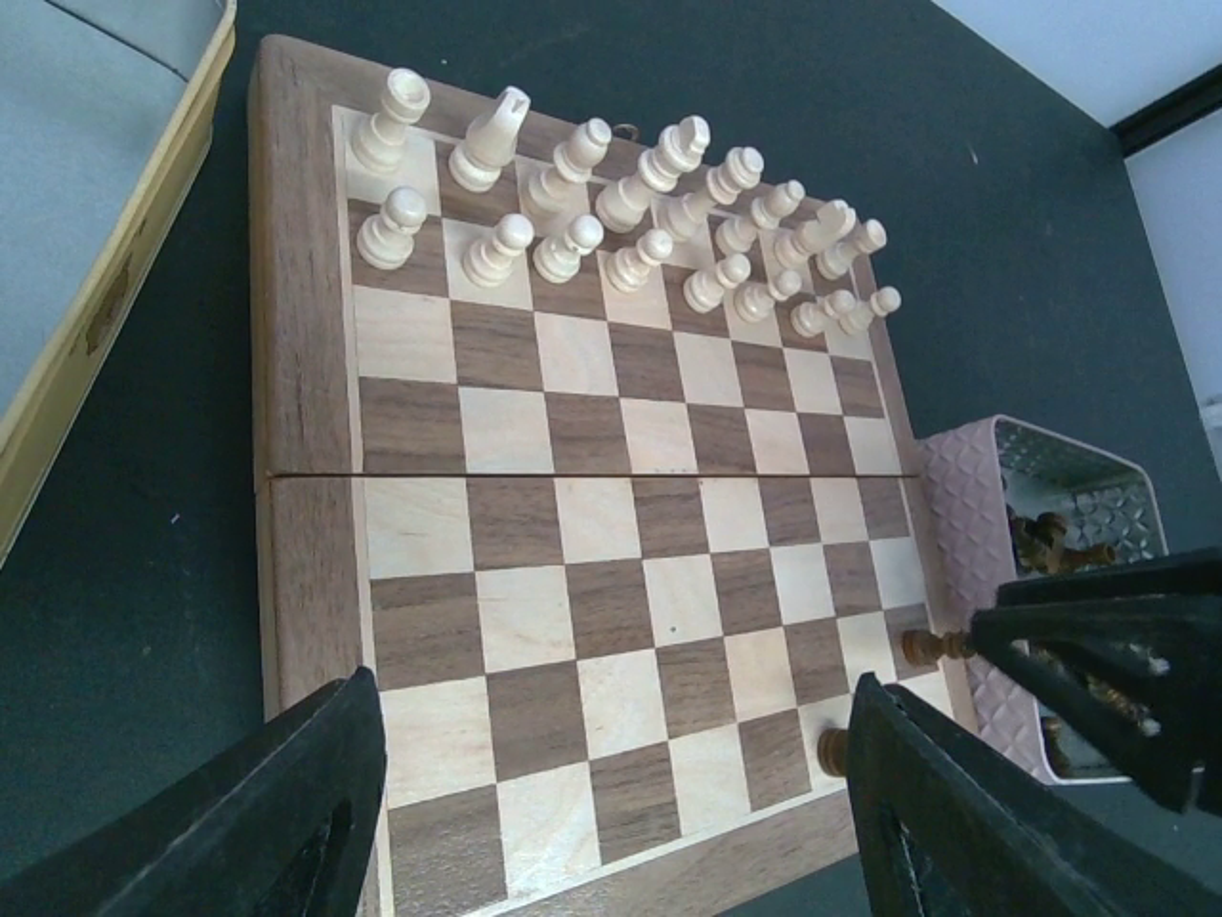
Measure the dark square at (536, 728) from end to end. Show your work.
Physical size ≈ 3.0 cm
Opposite edges: (528, 667), (543, 771)
Apparent size = sqrt((543 - 528)^2 + (771 - 667)^2) = 105 px
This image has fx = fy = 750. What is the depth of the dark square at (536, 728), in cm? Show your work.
Depth = focal length * physical size / apparent size = 750 * 3.0 / 105 = 21.4 cm
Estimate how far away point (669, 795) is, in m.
0.237
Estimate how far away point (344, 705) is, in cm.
8.3
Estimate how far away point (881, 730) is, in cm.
8.4
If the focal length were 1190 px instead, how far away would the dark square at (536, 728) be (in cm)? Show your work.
Depth = focal length * physical size / apparent size = 1190 * 3.0 / 105 = 34.0 cm
